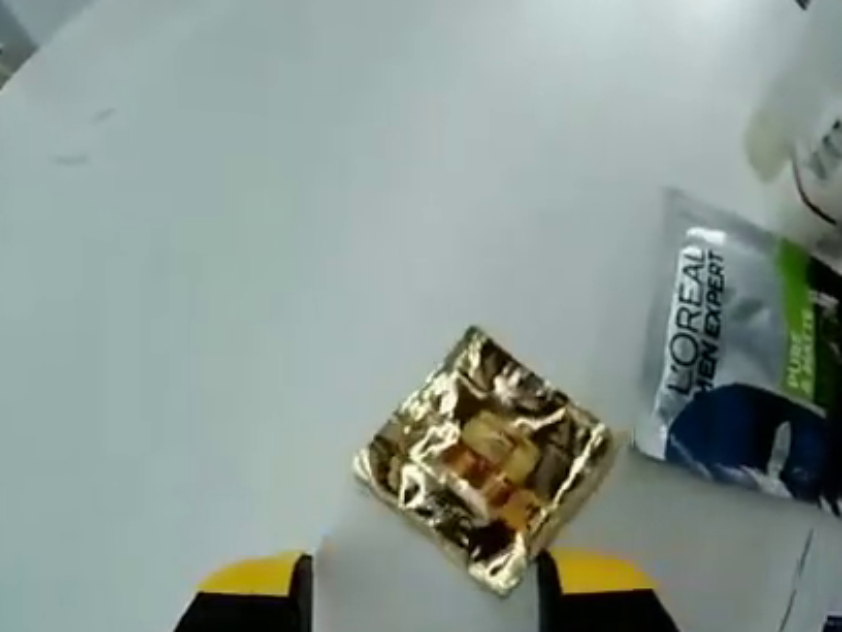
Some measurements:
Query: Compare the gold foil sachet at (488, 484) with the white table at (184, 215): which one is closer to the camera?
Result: Out of the gold foil sachet at (488, 484) and the white table at (184, 215), closest to the camera is the gold foil sachet.
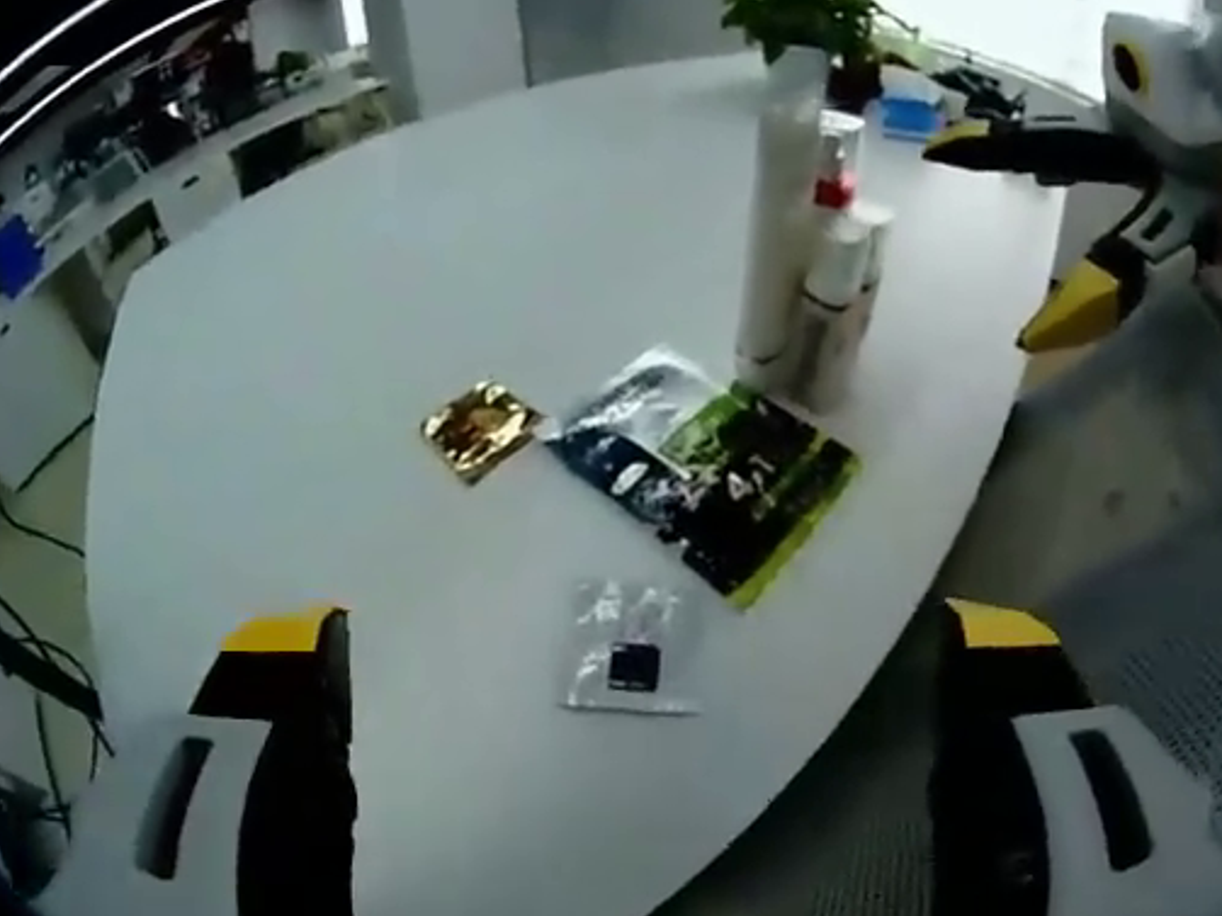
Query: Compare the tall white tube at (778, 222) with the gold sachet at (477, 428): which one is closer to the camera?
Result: Out of the tall white tube at (778, 222) and the gold sachet at (477, 428), closest to the camera is the tall white tube.
